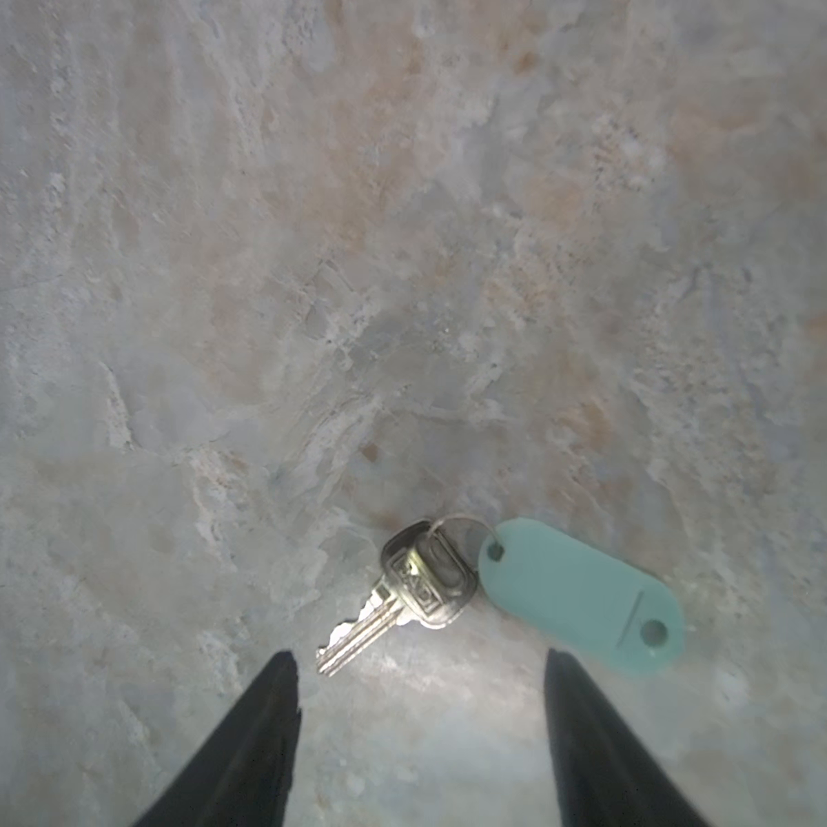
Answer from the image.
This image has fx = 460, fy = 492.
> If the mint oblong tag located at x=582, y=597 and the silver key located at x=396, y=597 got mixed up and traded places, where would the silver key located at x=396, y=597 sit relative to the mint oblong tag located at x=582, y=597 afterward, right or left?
right
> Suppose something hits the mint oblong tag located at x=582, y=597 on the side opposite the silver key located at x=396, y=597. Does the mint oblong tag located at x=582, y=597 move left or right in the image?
left
